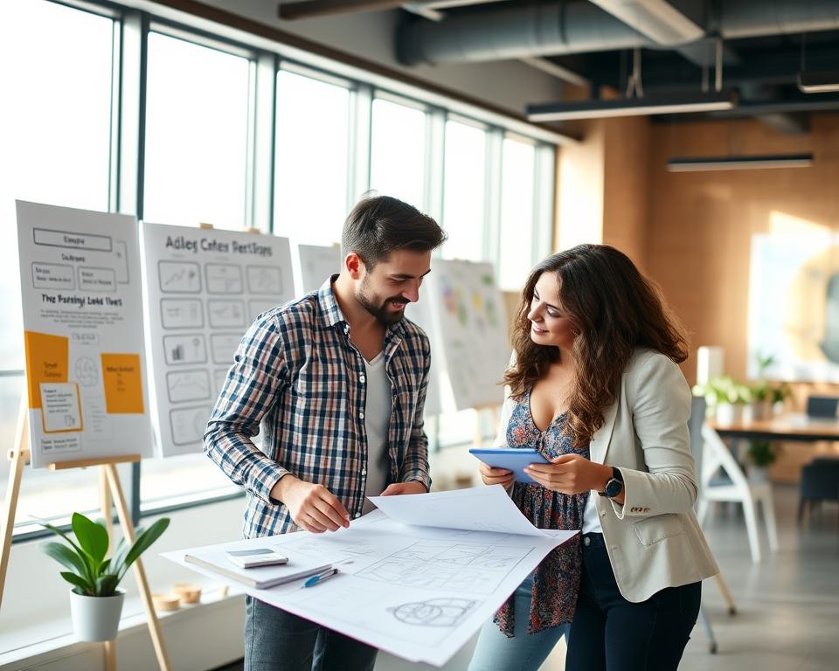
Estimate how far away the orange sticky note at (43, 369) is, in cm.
312.9
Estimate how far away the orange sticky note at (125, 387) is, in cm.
341.0
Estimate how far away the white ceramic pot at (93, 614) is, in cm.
304.5
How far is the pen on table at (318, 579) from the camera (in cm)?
166.1
